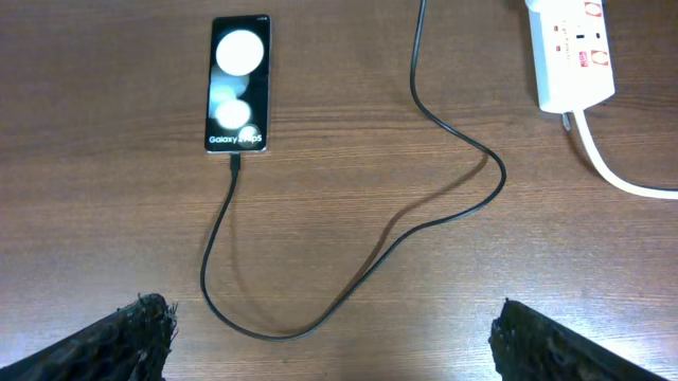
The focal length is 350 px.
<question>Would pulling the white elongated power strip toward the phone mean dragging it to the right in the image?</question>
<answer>no</answer>
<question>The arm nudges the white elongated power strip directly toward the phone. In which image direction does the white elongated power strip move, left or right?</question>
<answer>left</answer>
